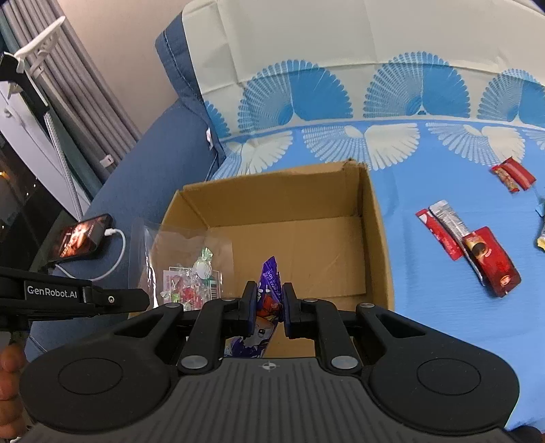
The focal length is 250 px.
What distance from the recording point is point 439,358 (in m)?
0.050

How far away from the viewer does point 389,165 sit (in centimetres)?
45.3

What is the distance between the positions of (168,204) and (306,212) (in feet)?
0.811

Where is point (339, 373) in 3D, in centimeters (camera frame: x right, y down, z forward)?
(1.7, 3.5, 5.3)

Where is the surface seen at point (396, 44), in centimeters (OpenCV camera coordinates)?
(26.4, -38.5, 38.1)

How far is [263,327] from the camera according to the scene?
0.117m

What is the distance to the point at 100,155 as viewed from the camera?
693 millimetres

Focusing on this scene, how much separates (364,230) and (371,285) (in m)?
0.094

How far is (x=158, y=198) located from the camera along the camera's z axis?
0.426 metres

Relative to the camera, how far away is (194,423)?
0.036 meters

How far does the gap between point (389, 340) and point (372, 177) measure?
44.1cm

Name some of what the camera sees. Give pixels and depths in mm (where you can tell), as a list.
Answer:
- silver bar (450,218): 341 mm
- purple snack packet (269,283): 133 mm
- open cardboard box (375,218): 261 mm
- bag (184,273)

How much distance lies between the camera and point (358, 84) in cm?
47.1

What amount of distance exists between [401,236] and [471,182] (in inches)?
7.81

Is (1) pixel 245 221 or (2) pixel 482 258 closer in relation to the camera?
(2) pixel 482 258

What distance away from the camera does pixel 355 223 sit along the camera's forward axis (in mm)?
375

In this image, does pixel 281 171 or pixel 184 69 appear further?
pixel 184 69

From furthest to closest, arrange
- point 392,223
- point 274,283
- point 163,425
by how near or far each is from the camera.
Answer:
1. point 392,223
2. point 274,283
3. point 163,425
